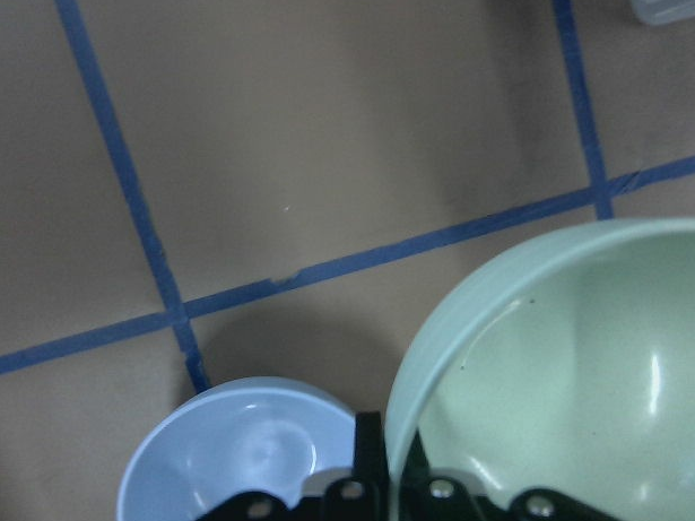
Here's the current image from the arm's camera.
<question>Range to the point at column 296, row 289?
a) 17.6 centimeters b) 28.9 centimeters c) 6.5 centimeters d) 10.7 centimeters</question>
<answer>b) 28.9 centimeters</answer>
<question>Distance of the point at column 594, row 322 relative to the point at column 286, row 251?
a) 16.4 centimeters b) 10.4 centimeters</question>
<answer>a) 16.4 centimeters</answer>
<question>what is distance of the point at column 22, row 71 to the camera
a) 25.5 centimeters b) 6.3 centimeters c) 51.4 centimeters d) 12.7 centimeters</question>
<answer>a) 25.5 centimeters</answer>
<question>In this image, which is closer: the point at column 594, row 322 or the point at column 10, row 345?
a) the point at column 594, row 322 b) the point at column 10, row 345</question>
<answer>a) the point at column 594, row 322</answer>
<question>So how far away from us is the point at column 286, row 251 in this picture?
a) 40.1 centimeters b) 28.4 centimeters c) 56.4 centimeters</question>
<answer>b) 28.4 centimeters</answer>
<question>Which is nearest the camera out of the point at column 654, row 489 and the point at column 393, row 129?
a) the point at column 393, row 129 b) the point at column 654, row 489</question>
<answer>b) the point at column 654, row 489</answer>
